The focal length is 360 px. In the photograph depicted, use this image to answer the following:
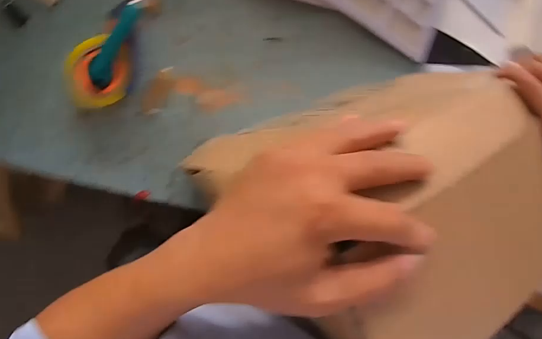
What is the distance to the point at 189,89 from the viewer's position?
0.61m

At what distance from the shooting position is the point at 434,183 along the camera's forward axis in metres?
0.23

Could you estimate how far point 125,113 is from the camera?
0.57 m

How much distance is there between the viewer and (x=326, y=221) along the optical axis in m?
0.18

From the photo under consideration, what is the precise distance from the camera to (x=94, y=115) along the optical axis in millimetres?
547

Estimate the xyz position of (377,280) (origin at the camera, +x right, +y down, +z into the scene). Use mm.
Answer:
(60, 61, 191)

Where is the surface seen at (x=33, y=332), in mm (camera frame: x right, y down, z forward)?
(-210, 141, 245)

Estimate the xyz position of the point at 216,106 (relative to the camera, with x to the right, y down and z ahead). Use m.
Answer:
(-0.096, -0.111, 0.627)

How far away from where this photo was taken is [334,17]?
650 mm

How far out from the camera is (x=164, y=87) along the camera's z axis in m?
0.59

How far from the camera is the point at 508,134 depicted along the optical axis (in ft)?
0.86

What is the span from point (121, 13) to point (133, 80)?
0.402 ft

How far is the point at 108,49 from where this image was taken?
0.49 meters
